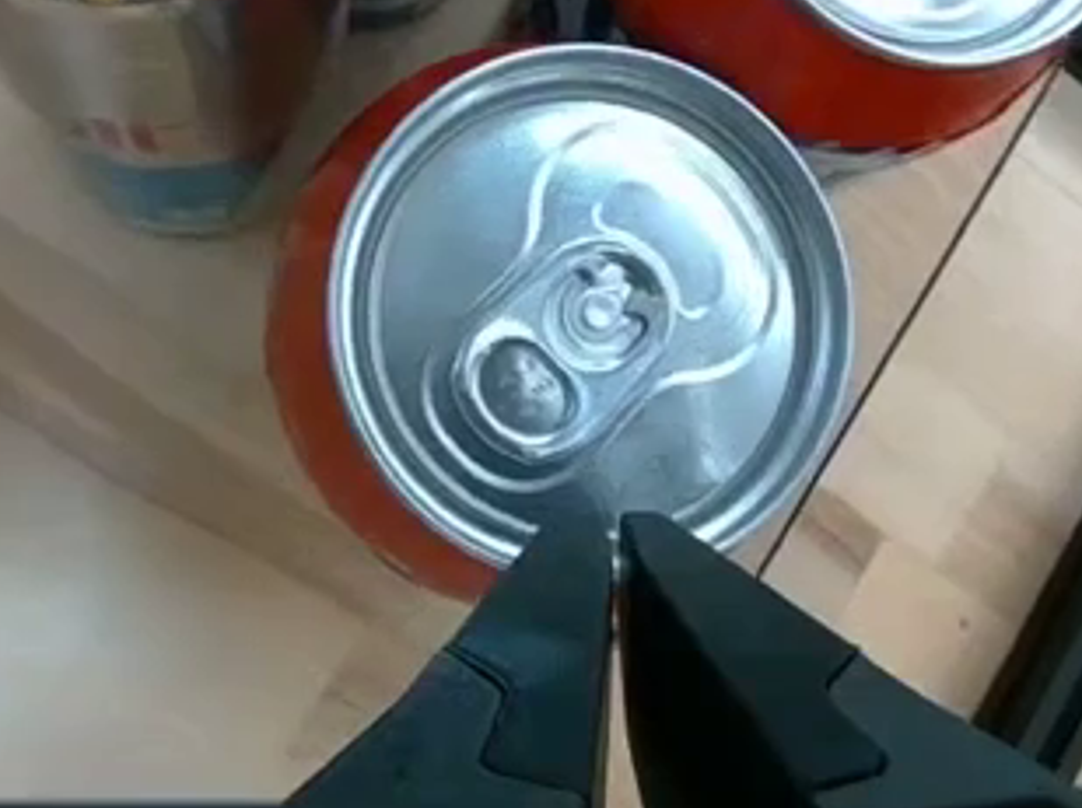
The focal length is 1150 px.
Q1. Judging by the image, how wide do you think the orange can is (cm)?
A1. The orange can: about 4.5 centimetres.

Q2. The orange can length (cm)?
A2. 6.3 centimetres or so.

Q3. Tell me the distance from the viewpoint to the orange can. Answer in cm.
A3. It's 11.7 centimetres away.

